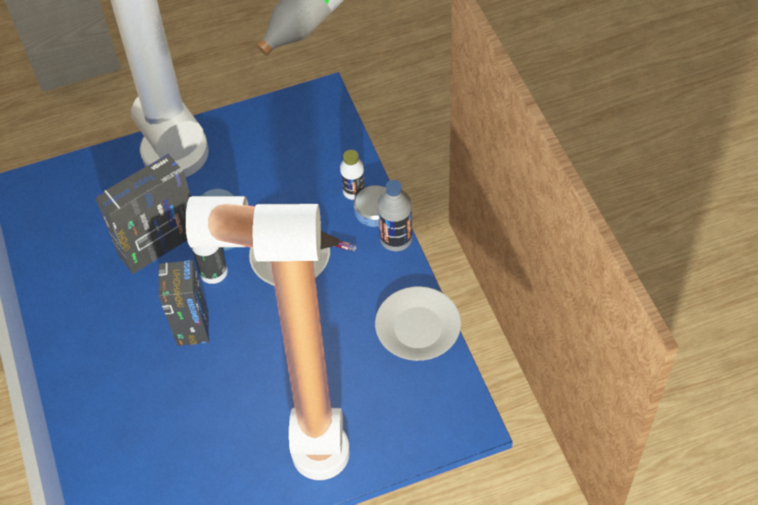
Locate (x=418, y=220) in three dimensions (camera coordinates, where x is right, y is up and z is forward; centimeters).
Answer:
(10.9, 8.9, 332.3)

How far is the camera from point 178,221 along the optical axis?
7.716 ft

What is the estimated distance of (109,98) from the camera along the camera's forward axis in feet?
11.881

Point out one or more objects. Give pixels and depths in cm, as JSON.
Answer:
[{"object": "box", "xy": [183, 302], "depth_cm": 215.2}]

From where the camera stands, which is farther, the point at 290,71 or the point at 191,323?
the point at 290,71

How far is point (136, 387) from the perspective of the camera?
2.232m

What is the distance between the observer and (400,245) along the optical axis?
2365mm

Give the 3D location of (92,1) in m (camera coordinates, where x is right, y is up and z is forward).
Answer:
(-0.823, 0.723, 3.434)

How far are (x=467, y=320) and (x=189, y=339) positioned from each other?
3.466 ft

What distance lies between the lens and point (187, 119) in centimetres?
239.9

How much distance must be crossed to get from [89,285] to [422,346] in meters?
0.673

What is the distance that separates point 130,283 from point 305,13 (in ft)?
2.097

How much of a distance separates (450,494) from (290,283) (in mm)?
1319

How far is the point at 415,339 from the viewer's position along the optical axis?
88.99 inches

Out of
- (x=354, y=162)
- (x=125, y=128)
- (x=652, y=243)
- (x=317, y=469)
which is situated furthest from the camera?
(x=125, y=128)

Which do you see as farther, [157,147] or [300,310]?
[157,147]

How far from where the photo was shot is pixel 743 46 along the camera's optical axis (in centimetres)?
363.6

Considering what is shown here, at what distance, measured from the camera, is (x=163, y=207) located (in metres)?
2.290
